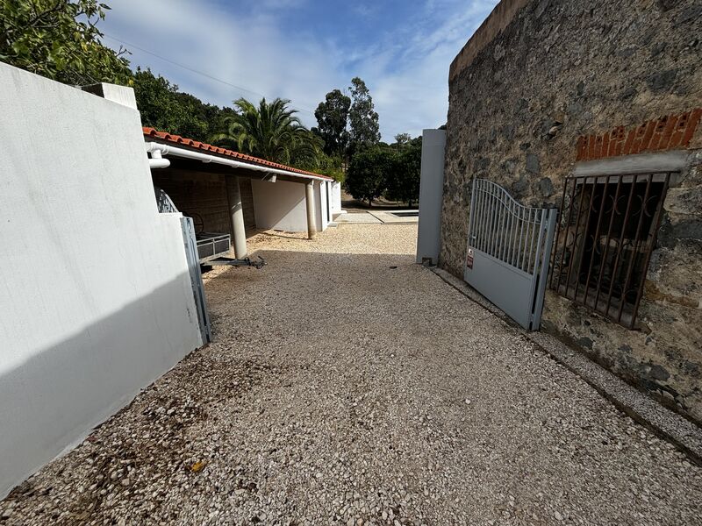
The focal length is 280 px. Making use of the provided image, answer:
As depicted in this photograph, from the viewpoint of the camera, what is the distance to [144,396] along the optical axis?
255 cm

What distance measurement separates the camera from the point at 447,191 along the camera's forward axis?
6184 mm

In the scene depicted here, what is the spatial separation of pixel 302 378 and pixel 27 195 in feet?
7.98

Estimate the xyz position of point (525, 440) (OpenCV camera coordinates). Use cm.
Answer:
(126, 129, 204)

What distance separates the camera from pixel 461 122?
17.6 ft

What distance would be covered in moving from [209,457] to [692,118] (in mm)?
4117

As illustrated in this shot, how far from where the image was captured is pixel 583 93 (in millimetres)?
2723

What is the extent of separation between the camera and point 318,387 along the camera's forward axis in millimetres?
2658

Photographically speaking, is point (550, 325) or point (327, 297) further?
point (327, 297)

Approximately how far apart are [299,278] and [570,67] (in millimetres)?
5220

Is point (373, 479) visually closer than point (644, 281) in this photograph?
Yes

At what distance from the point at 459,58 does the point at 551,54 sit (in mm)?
2885

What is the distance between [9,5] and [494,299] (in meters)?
7.68

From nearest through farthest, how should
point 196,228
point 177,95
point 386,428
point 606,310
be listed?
point 386,428 < point 606,310 < point 196,228 < point 177,95

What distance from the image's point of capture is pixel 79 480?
180 centimetres

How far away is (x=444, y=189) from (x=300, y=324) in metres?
4.46

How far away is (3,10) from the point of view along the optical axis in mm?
3734

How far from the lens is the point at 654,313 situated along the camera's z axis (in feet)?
7.45

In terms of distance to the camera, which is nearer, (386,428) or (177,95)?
(386,428)

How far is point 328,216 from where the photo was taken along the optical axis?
46.8 feet

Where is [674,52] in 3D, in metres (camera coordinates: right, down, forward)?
(2.35, -1.53, 2.04)

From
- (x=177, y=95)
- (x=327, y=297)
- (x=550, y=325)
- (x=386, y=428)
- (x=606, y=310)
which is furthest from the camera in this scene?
(x=177, y=95)

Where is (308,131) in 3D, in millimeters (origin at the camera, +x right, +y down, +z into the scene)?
(-2467, -7606, 16250)
